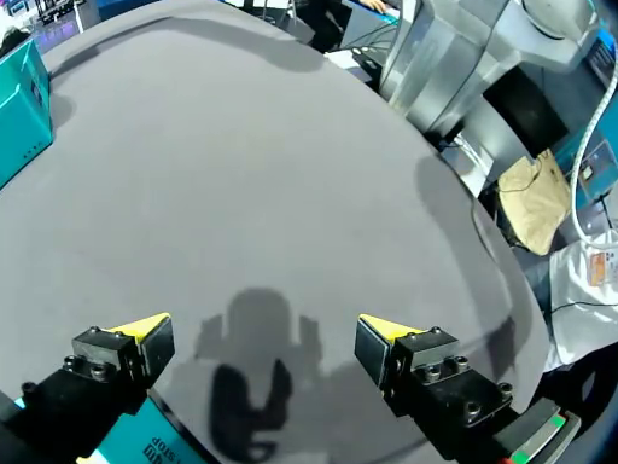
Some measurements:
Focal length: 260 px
By how much does the camera's distance to pixel x=314, y=67 exceed its distance to pixel x=181, y=149, in meters? 0.151 m
Is pixel x=267, y=152 at less than 0.56 m from the camera? Answer yes or no. Yes
How far away does pixel x=184, y=371 sit from the point where this was shot, in meters? 0.221 m
How far off is pixel x=395, y=27 from whoever took this picture, in meters? 0.835 m
i need the depth for pixel x=406, y=99
(Unit: meters) 0.700 m
What's the depth to pixel x=108, y=347, in meters? 0.054 m
